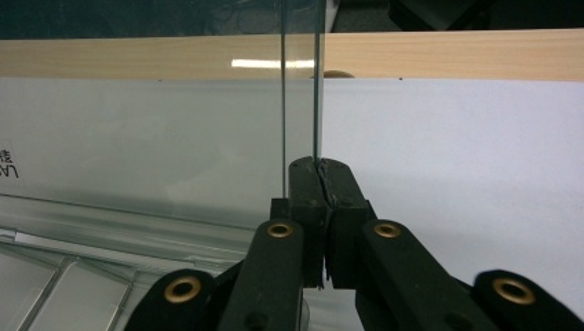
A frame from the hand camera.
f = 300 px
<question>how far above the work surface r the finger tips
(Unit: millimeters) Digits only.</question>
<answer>57</answer>
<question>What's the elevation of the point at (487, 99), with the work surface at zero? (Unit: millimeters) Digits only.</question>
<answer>0</answer>
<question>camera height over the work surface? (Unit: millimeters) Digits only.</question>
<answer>154</answer>
